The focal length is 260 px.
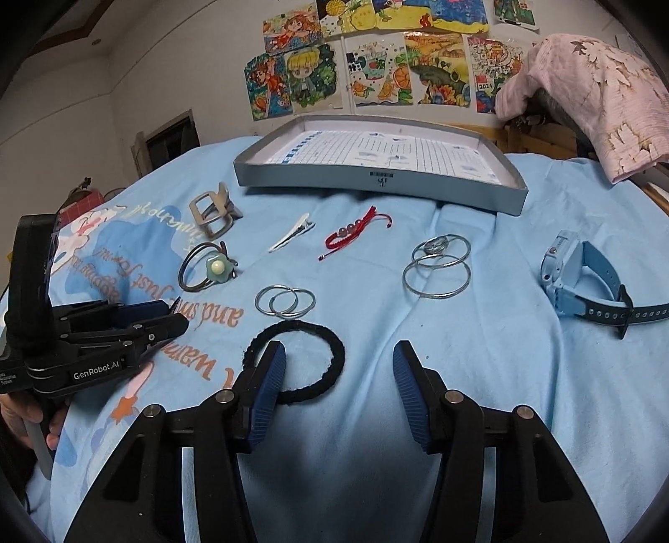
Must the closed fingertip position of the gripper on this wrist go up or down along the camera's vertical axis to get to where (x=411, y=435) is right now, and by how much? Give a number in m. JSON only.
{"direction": "down", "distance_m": 0.026}

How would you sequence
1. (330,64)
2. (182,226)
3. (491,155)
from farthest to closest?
(330,64) > (491,155) > (182,226)

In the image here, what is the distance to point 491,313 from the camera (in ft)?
0.421

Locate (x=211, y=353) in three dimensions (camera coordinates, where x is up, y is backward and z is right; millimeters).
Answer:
(-41, -132, -72)

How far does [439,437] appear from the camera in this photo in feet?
0.197

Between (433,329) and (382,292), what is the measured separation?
0.041m

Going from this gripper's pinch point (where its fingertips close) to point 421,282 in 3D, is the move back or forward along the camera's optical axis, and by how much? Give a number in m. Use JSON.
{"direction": "forward", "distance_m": 0.029}

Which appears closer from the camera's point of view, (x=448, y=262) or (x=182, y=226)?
(x=448, y=262)

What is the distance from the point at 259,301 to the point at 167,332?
0.068 meters

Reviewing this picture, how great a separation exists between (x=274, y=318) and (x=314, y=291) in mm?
33

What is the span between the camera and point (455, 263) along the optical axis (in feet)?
0.556

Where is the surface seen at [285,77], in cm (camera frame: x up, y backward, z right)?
(98.4, -93.5, -24.5)

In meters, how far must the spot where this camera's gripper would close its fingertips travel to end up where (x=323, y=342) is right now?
0.010

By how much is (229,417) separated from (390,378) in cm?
7.3

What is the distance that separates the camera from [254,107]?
1075 millimetres

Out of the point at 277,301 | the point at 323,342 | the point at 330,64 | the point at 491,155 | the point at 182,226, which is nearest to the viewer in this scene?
the point at 323,342

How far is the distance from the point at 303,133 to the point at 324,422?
0.484 m

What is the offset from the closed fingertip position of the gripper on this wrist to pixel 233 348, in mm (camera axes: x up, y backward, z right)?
(-2, -5, -59)

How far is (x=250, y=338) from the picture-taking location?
14.0 centimetres

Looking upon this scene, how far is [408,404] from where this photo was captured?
89 mm

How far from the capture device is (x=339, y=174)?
0.249m

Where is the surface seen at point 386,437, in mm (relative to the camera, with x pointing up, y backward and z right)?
(-63, -90, 21)

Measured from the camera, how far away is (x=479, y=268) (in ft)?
0.531

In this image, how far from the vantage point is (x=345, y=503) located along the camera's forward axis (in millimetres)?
71

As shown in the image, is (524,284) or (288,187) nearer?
(524,284)

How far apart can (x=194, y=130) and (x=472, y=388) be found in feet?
5.906

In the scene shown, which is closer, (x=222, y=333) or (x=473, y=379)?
(x=473, y=379)
